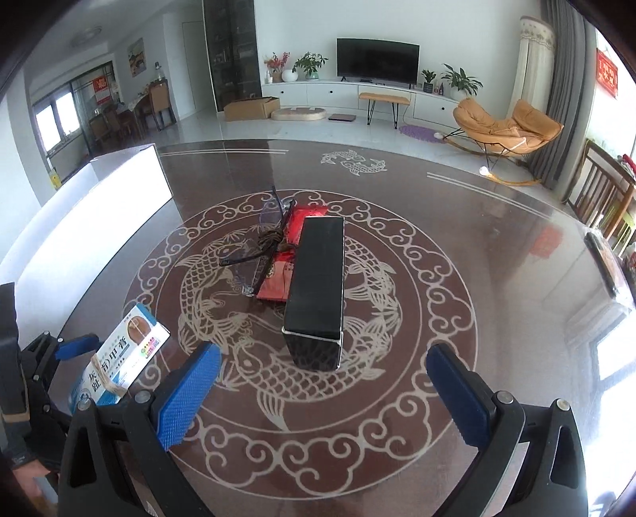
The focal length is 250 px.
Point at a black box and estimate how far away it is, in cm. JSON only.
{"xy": [312, 327], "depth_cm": 12.6}
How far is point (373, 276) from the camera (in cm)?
22.3
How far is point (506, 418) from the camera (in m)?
0.049
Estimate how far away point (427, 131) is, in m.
1.940
